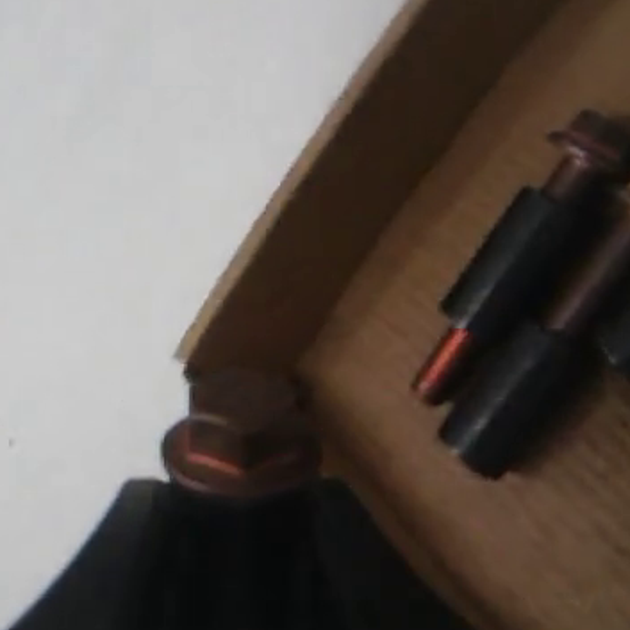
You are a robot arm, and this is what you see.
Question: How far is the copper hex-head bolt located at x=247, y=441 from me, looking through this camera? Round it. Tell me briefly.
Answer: The camera sees the copper hex-head bolt located at x=247, y=441 at a depth of 4 in.

